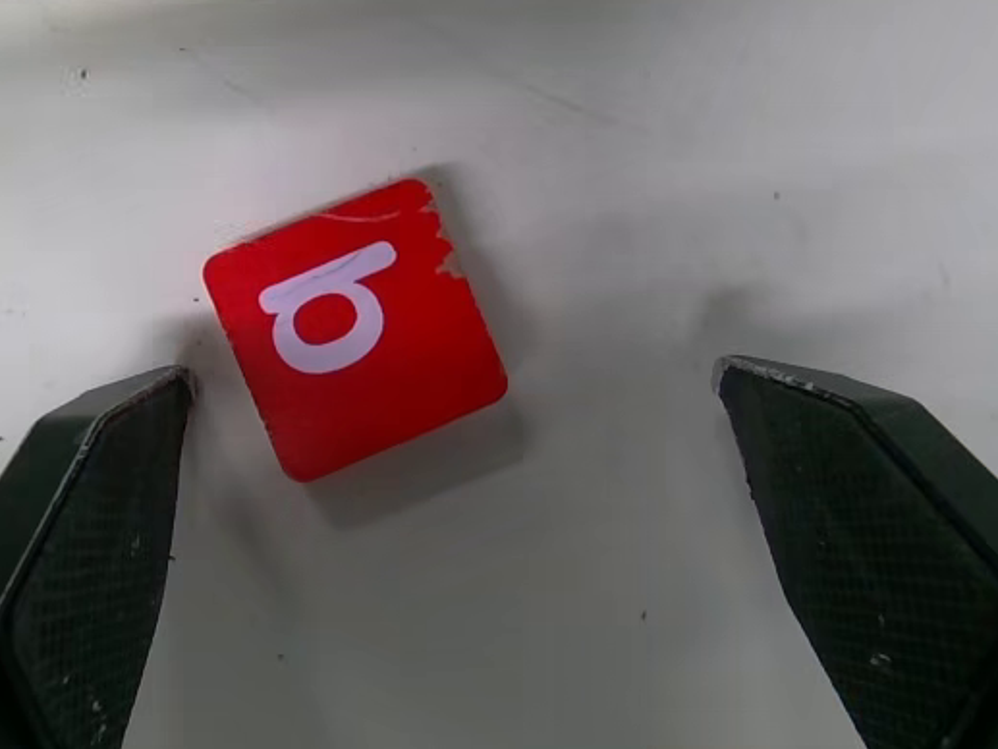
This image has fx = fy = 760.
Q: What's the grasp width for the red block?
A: 3.1 cm
